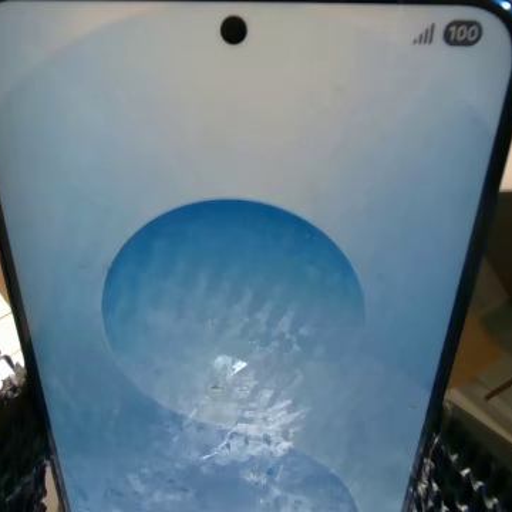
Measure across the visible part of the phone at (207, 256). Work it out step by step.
Actual span ≈ 7.7 cm
Edge pixels: (2, 256), (480, 256)
Span in the image = 480 - 2 = 478 px
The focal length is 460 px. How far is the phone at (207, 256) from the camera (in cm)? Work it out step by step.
Distance from the camera = focal length · actual span / span in the image = 460 · 7.7 / 478 = 7.4 cm
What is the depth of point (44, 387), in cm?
8.6
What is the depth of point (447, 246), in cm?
7.3
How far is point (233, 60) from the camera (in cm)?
6.3
